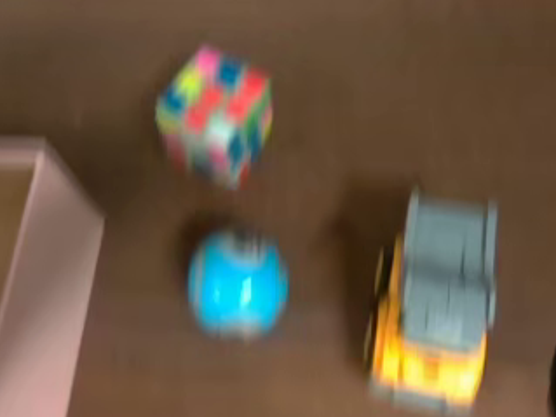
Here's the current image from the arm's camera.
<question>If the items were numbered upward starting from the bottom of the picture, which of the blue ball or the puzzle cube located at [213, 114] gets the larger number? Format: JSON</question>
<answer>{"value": "the puzzle cube"}</answer>
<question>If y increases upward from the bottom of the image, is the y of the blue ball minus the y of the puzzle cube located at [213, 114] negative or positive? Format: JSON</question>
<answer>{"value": "negative"}</answer>
